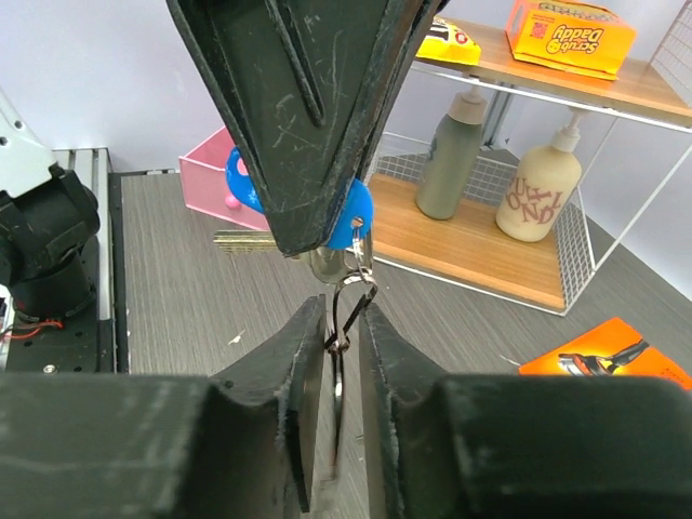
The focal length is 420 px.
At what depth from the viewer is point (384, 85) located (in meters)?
0.108

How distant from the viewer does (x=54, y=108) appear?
22.85 inches

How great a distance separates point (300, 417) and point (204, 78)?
0.085 metres

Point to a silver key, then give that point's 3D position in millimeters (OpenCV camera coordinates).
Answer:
[329,265], at (-5, 2, 126)

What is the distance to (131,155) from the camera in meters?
0.659

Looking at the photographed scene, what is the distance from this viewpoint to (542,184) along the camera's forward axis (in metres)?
0.540

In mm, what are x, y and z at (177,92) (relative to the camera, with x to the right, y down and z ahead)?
(-250, -245, 619)

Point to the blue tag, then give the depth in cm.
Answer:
(351, 211), 12.2 cm

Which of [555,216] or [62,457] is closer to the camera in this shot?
[62,457]

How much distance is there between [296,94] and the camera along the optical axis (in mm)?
111

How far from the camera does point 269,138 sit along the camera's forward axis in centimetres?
11.4

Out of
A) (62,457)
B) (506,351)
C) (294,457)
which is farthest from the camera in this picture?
(506,351)

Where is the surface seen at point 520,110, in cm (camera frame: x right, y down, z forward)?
(34.4, -29.5, 83.7)

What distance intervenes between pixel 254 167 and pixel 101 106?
616 mm

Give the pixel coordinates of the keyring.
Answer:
[344, 325]

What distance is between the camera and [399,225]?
23.10 inches

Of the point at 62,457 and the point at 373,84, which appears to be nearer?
the point at 62,457

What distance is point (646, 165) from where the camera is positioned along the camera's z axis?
2.070ft

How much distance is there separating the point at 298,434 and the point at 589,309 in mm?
559

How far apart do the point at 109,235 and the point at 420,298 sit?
0.382 meters
